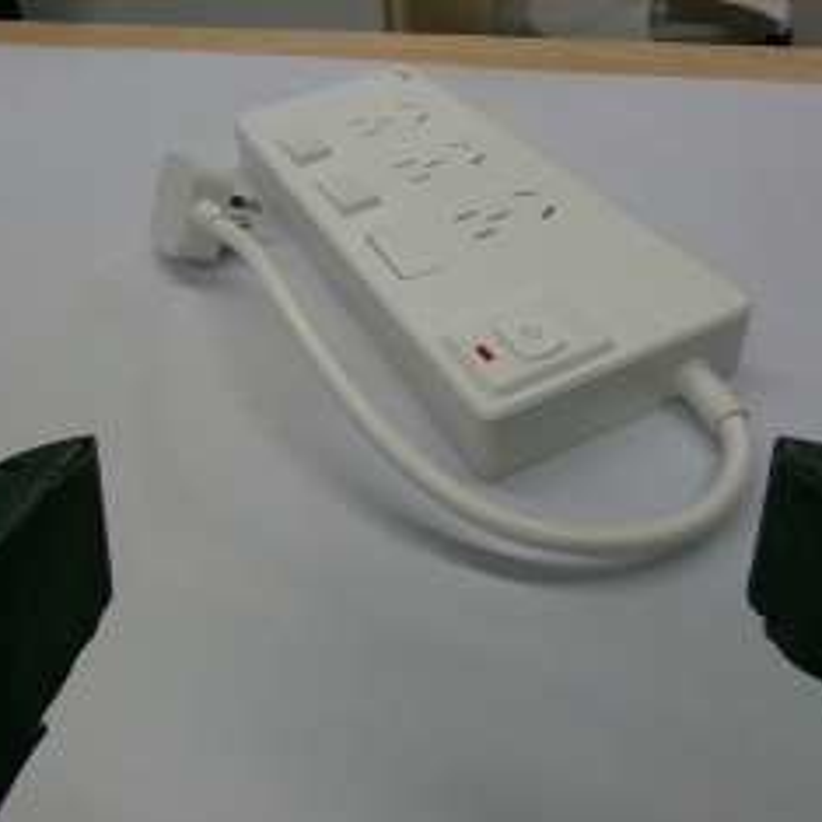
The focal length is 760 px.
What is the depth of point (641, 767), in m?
0.15
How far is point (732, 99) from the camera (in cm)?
33.6
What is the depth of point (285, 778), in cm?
15.6
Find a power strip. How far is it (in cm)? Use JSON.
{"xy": [536, 313], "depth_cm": 20.9}
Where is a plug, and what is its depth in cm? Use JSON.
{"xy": [194, 183], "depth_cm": 26.8}
